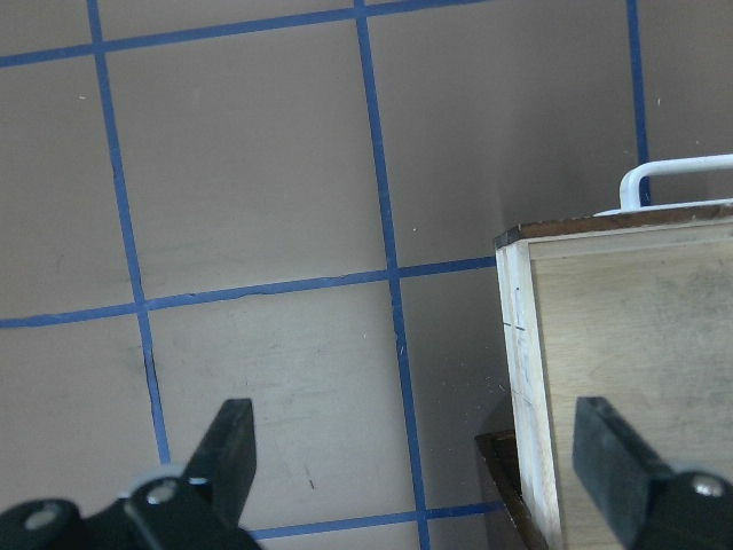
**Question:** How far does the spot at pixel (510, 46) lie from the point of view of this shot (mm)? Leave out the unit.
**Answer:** 482

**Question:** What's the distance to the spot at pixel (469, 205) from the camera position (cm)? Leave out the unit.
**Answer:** 49.4

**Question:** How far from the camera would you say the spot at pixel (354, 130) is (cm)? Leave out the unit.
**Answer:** 48.8

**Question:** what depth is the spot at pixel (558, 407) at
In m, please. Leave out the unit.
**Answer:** 0.385

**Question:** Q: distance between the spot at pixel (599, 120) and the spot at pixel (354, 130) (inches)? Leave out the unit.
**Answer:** 8.8

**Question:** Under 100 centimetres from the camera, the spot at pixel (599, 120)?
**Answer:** yes

